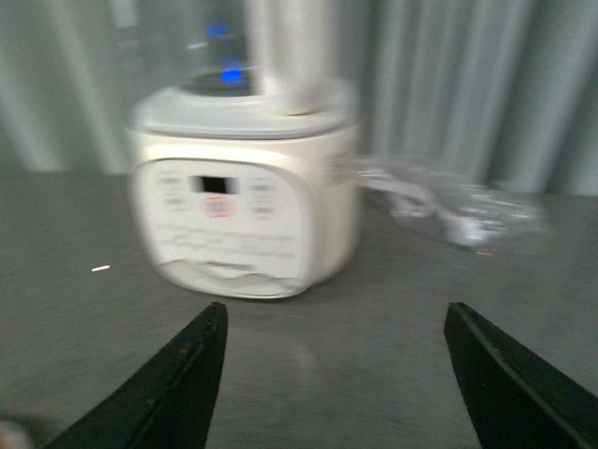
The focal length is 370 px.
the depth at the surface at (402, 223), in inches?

Roughly 18.1 inches.

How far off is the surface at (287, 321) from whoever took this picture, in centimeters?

Roughly 33.8 centimeters.

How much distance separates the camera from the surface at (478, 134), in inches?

Roughly 19.9 inches.

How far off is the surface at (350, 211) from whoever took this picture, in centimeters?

Roughly 32.9 centimeters.

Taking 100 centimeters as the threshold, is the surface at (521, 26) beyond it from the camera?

No.

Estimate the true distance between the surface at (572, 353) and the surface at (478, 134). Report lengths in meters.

Roughly 0.313 meters.

